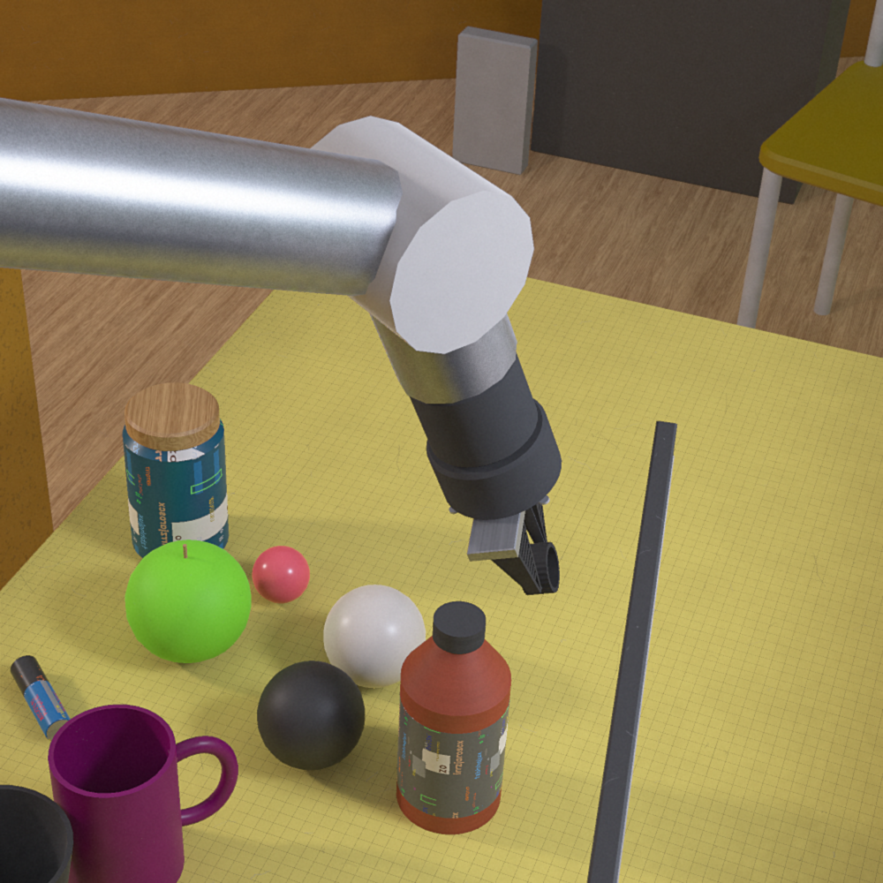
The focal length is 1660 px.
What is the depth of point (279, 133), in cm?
336.2
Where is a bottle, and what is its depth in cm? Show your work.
Pixel: (452, 725)
Endpoints: (399, 715), (507, 720)
Span in pixels = √((507 - 399)² + (720 - 715)²) = 108 px
Real span ≈ 6.2 cm
Depth = focal length · real span / span in pixels = 1660 · 6.2 / 108 = 95.3 cm
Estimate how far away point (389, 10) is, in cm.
348.7
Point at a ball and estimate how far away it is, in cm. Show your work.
Pixel: (311, 715)
Endpoints: (272, 677), (349, 754)
Span in pixels = √((349 - 272)² + (754 - 677)²) = 109 px
Real span ≈ 6.6 cm
Depth = focal length · real span / span in pixels = 1660 · 6.6 / 109 = 100.5 cm
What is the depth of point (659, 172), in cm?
326.7
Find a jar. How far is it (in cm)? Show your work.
Pixel: (175, 467)
Endpoints: (125, 473), (225, 464)
Span in pixels = √((225 - 125)² + (473 - 464)²) = 100 px
Real span ≈ 6.8 cm
Depth = focal length · real span / span in pixels = 1660 · 6.8 / 100 = 112.9 cm
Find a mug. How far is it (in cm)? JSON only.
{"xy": [137, 816], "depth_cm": 90.1}
